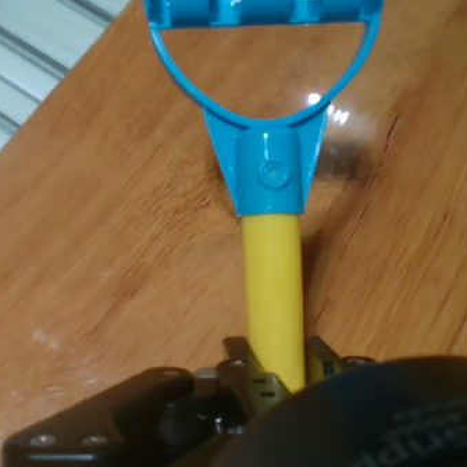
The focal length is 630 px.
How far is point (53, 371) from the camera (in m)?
0.30
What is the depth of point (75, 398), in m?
0.30
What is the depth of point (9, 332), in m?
0.31
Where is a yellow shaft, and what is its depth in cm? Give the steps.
Location: (273, 267)
Opposite edges: (248, 304), (302, 301)
Size in the image = sqrt((302 - 248)**2 + (304 - 301)**2) = 54 px
True size ~ 1.5 cm
Depth = focal length * true size / size in the image = 630 * 1.5 / 54 = 17.5 cm
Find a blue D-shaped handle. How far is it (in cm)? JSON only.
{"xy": [257, 160], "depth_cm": 17.2}
